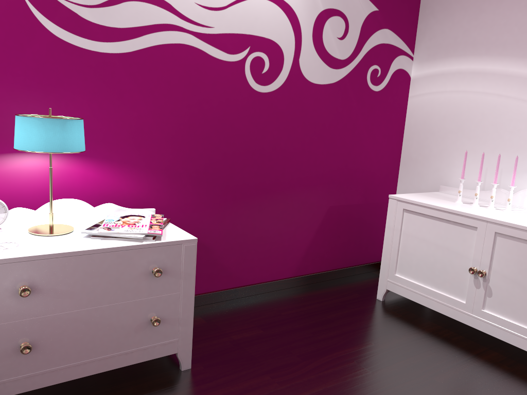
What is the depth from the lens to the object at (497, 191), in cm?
233.1
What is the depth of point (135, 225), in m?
1.746
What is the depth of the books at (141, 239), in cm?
175.2
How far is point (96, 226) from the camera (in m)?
1.740
